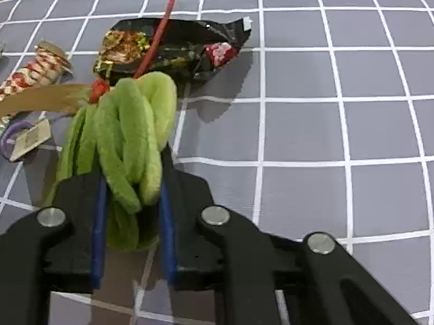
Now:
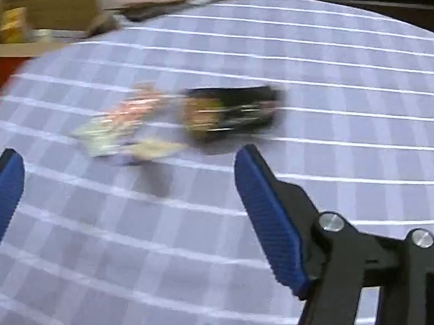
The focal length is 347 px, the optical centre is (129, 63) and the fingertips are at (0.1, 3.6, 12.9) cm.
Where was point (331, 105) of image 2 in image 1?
[316, 39]
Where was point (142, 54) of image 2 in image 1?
[64, 3]
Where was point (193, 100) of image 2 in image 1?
[108, 43]
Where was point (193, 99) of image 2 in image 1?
[109, 41]
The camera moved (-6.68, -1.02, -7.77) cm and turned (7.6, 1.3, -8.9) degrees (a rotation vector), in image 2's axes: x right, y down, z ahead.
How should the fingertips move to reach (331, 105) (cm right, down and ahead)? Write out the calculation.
Match in image 1: (316, 39)
Lens distortion: too large to triangulate
Depth by eye: about 25.1 cm
Right of the camera: about 16.8 cm
Down from the camera: about 3.6 cm
Offset = (right, down, depth) - fingertips = (16.8, 3.6, 25.1) - (0.1, 3.6, 12.9) = (16.7, 0.0, 12.2) cm
Would the fingertips close on that exact spot? no
